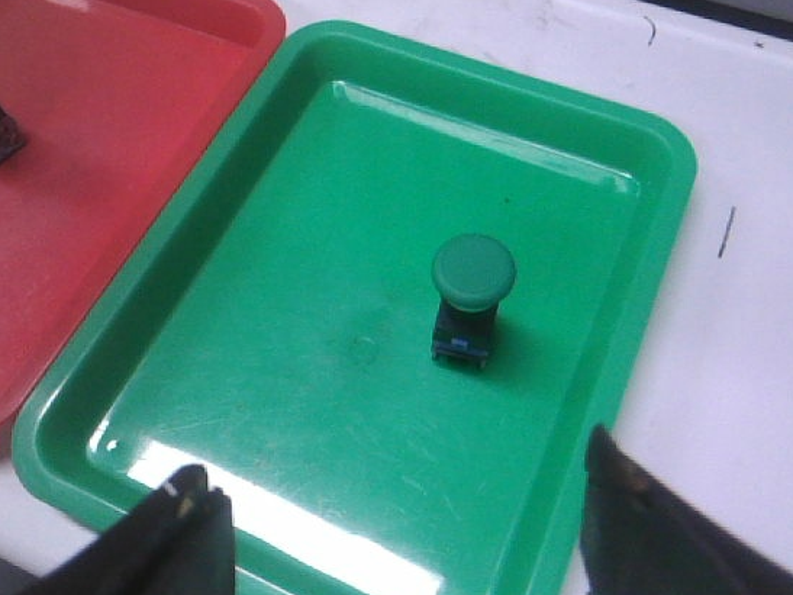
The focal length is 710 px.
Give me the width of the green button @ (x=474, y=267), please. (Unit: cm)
3.6 cm
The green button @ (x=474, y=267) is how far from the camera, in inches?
12.6 in
